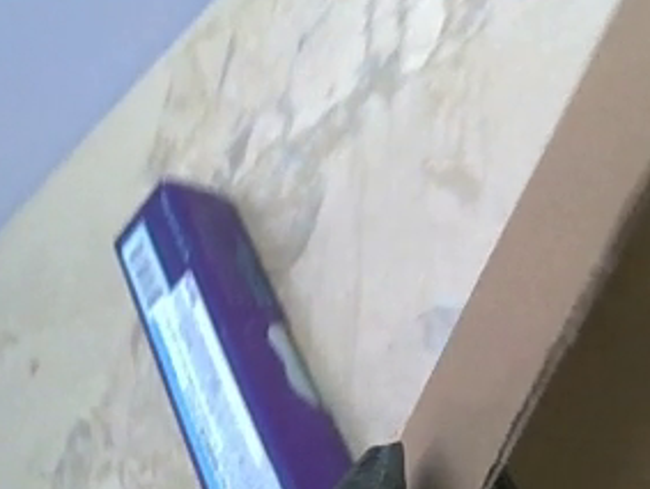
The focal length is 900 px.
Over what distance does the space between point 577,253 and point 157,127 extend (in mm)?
440

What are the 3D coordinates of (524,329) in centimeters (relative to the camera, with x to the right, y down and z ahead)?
(2.6, 1.1, 11.2)

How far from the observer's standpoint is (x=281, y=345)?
1.300 feet

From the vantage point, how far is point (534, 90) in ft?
1.146

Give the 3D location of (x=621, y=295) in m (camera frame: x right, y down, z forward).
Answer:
(0.053, 0.009, 0.156)

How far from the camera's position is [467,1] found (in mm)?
384

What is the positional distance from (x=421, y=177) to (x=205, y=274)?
10.3 cm

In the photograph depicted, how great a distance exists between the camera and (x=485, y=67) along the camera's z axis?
0.369 meters

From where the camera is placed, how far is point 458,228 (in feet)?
1.185

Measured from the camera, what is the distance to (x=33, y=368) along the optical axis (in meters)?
0.562

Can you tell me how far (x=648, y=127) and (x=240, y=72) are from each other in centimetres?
39.7

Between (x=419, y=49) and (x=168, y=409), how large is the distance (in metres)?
0.218

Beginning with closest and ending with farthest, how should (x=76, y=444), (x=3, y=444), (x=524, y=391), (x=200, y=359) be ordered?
(x=524, y=391)
(x=200, y=359)
(x=76, y=444)
(x=3, y=444)

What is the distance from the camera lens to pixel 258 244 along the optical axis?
0.444 m

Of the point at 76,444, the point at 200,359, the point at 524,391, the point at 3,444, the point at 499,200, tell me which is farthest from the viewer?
the point at 3,444

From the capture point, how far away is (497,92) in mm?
362

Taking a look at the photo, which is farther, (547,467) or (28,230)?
(28,230)

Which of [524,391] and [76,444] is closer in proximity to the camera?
[524,391]

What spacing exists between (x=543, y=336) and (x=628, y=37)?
3.9 centimetres

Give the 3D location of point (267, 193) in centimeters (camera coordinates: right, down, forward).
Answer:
(-2.6, -2.4, 44.8)

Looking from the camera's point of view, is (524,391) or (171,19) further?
(171,19)

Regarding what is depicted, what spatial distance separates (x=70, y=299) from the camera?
21.68 inches

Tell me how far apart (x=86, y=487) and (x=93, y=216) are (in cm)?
15.5
